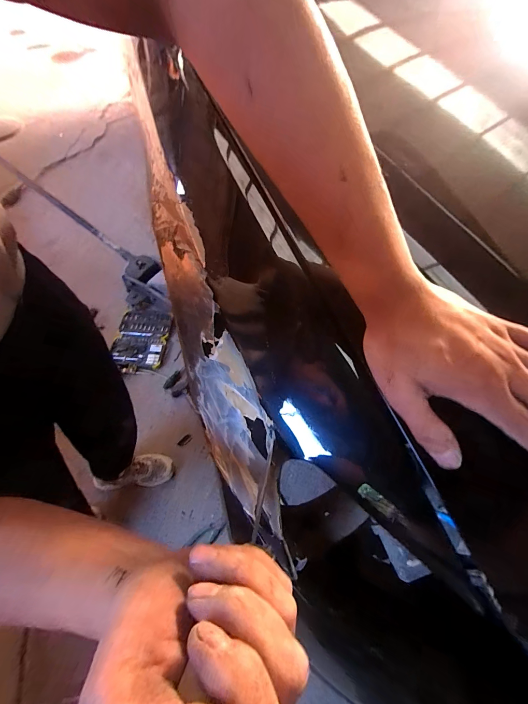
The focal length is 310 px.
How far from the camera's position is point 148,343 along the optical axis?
1.426 m

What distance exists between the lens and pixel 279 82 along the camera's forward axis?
0.175m

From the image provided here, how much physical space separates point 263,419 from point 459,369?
160mm

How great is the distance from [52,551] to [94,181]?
2535 mm

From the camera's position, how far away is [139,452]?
114.6cm

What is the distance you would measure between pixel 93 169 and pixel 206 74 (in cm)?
246.4

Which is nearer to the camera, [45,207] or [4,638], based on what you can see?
[4,638]

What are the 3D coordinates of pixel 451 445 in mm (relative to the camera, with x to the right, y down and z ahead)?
(125, 63, 204)

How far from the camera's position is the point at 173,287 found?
406 mm

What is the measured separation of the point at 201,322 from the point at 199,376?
0.066 m

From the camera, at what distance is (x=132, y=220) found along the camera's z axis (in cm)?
204.6

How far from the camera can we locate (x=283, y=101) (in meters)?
0.180

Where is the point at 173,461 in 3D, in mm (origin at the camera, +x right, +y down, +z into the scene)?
(-339, 411, 1127)

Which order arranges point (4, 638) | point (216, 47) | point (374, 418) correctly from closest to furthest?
point (216, 47) → point (374, 418) → point (4, 638)

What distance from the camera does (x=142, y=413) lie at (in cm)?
125.2

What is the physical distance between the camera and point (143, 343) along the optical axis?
1.433m

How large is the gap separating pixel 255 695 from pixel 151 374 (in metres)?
1.343

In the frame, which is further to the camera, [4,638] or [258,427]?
[4,638]

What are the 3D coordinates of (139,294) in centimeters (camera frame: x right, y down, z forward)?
(-59.3, -26.9, 145.8)

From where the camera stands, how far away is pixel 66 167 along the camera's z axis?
2127 millimetres

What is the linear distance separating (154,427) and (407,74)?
1655 mm

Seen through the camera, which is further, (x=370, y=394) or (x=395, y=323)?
(x=370, y=394)

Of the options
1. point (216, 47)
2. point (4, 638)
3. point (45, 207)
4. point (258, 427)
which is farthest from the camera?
point (45, 207)
